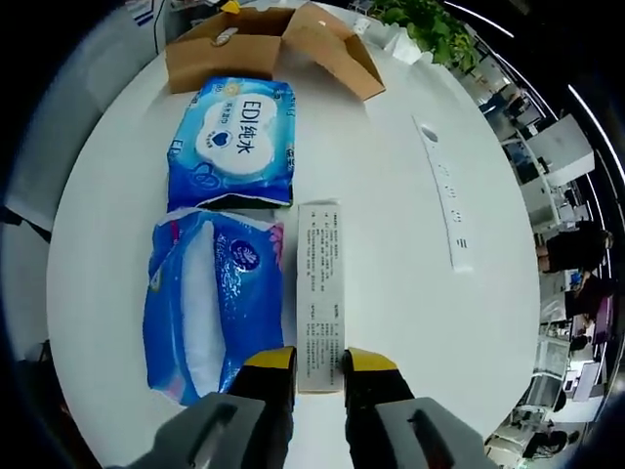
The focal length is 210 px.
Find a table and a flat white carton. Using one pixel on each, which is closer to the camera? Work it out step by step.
Table: at (392, 244), depth ~ 21.4 cm
Flat white carton: at (320, 278), depth ~ 11.6 cm
Compare the depths: 11.6 < 21.4
Closer to the camera: flat white carton
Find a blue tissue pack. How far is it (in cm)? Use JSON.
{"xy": [210, 298], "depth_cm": 10.0}
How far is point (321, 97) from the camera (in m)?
0.240
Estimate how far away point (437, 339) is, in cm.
20.8
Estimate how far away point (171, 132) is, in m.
0.164
